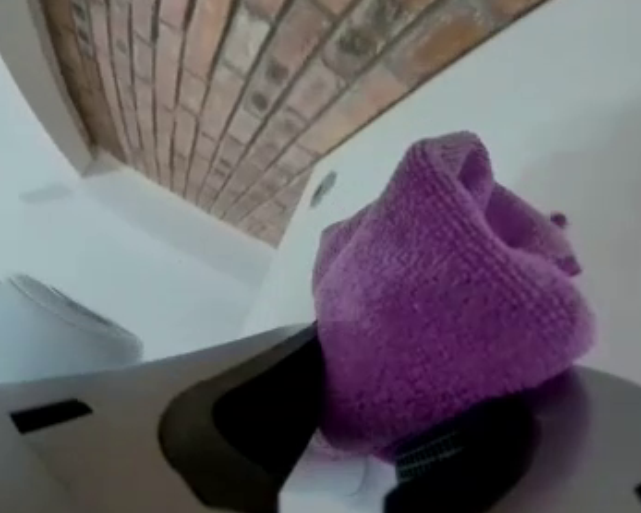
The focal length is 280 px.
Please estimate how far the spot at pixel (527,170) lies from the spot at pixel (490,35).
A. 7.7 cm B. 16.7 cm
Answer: B. 16.7 cm
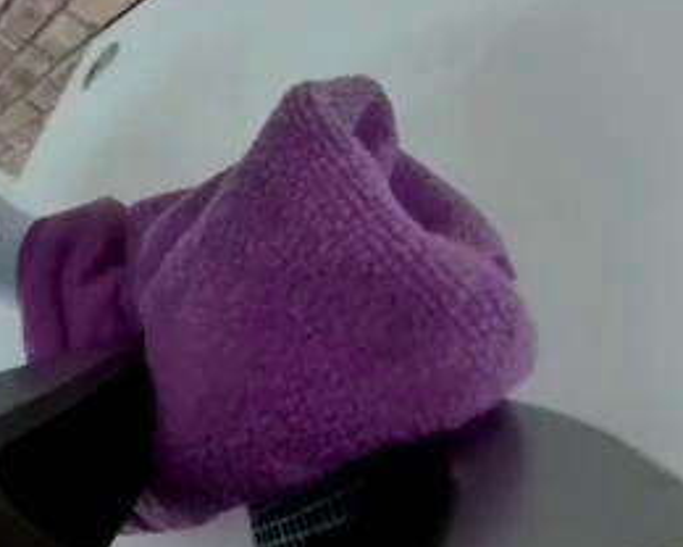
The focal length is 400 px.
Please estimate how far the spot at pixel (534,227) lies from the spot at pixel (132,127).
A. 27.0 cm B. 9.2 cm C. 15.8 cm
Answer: A. 27.0 cm
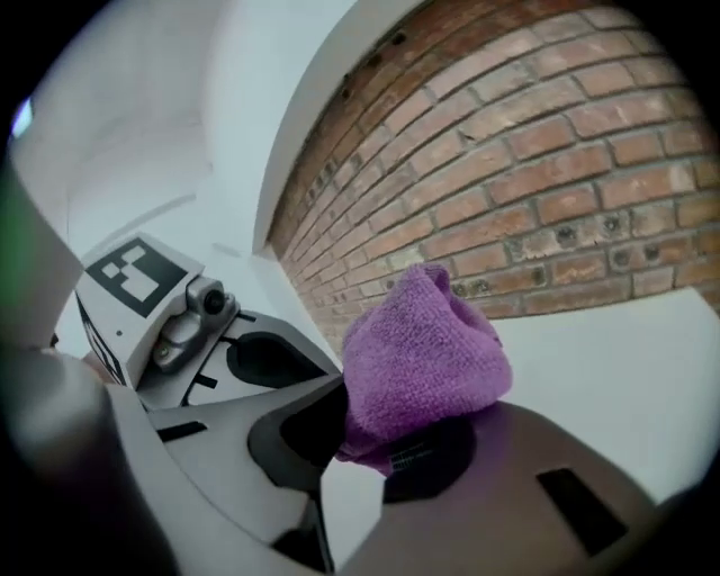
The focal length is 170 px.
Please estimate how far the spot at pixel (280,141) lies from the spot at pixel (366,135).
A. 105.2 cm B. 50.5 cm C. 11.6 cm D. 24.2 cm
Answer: D. 24.2 cm
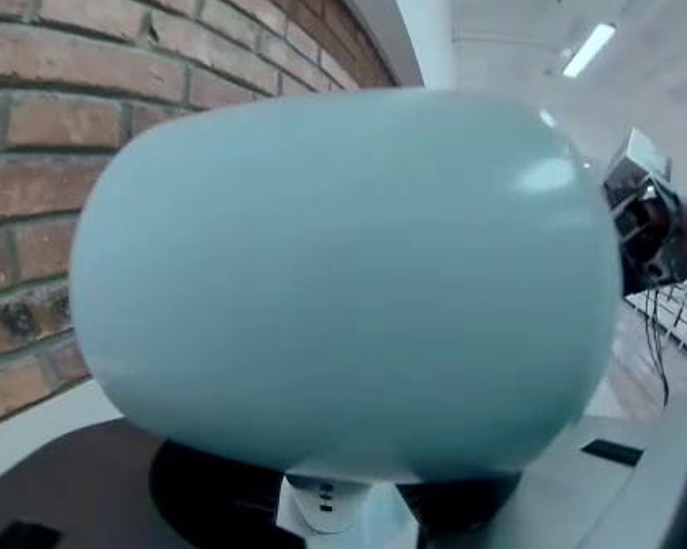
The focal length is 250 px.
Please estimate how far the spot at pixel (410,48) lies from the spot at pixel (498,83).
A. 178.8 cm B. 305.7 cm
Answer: B. 305.7 cm
